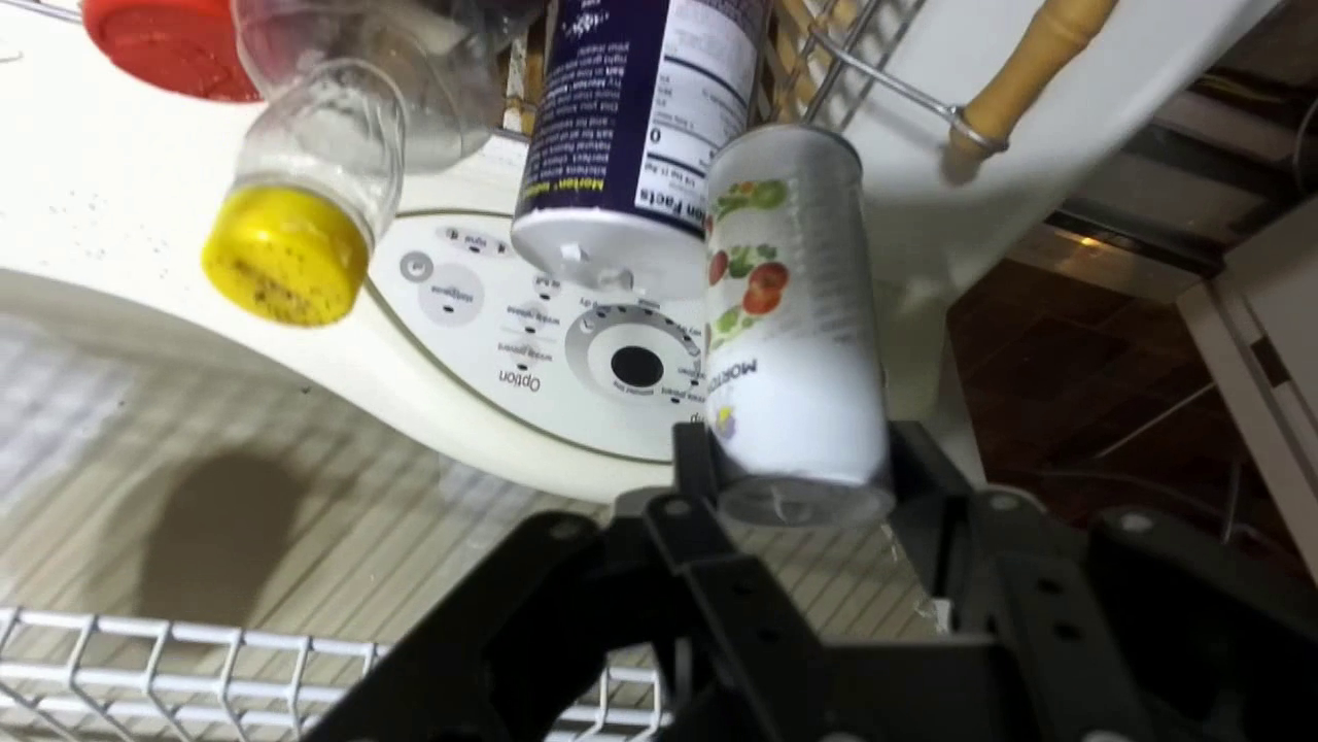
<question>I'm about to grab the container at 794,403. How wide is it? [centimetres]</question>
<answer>3.8 cm</answer>
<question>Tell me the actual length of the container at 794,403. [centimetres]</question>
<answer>9.6 cm</answer>
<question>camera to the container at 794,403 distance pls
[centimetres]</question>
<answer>15.3 cm</answer>
